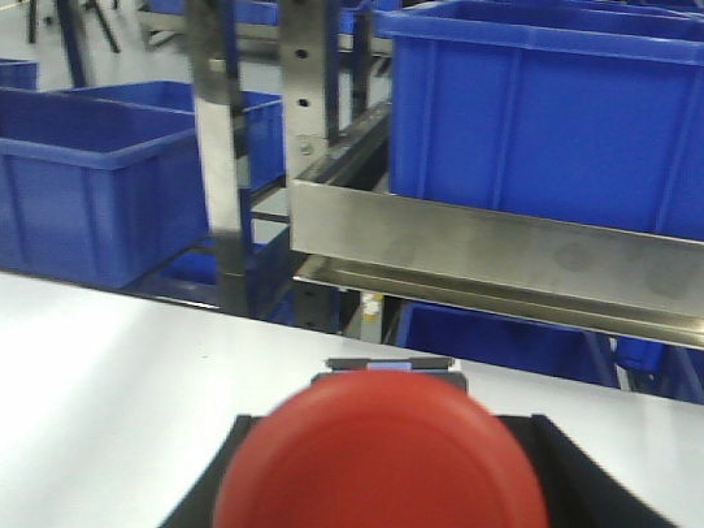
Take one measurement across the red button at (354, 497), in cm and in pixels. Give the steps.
True size ≈ 4.0 cm
Opposite edges: (218, 497), (542, 497)
Apparent size = 542 - 218 = 324 px
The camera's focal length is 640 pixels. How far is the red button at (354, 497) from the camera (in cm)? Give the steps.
Distance from the camera = focal length · true size / apparent size = 640 · 4.0 / 324 = 7.9 cm
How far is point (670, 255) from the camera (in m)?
0.533
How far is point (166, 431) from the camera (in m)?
0.561
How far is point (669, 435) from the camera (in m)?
0.587
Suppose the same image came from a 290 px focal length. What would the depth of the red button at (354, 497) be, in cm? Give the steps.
Distance from the camera = focal length · true size / apparent size = 290 · 4.0 / 324 = 3.6 cm
